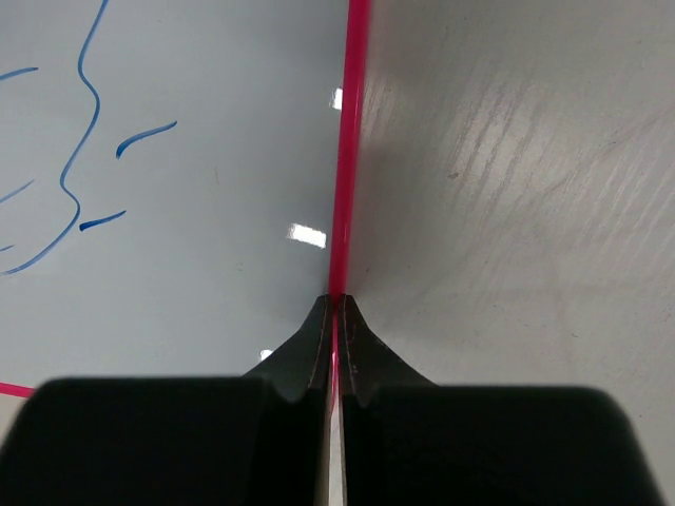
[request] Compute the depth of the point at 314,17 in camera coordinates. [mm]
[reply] 123 mm
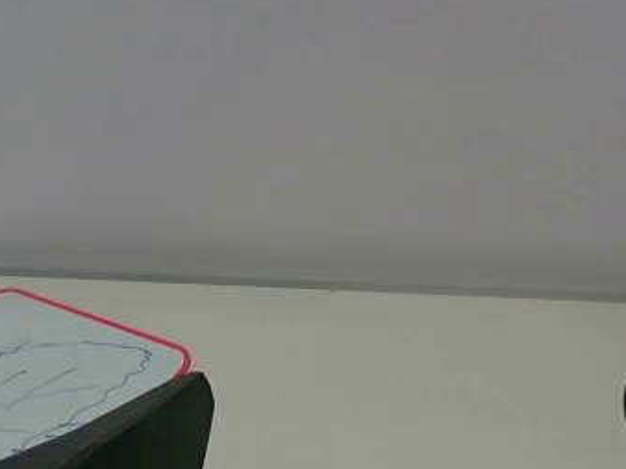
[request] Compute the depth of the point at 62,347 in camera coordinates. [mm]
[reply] 803 mm
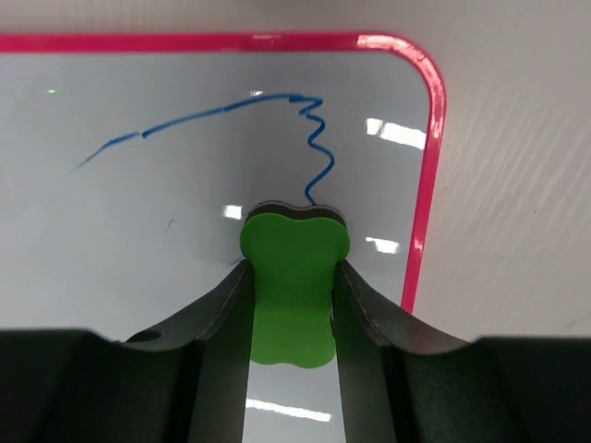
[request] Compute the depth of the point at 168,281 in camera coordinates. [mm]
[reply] 164 mm
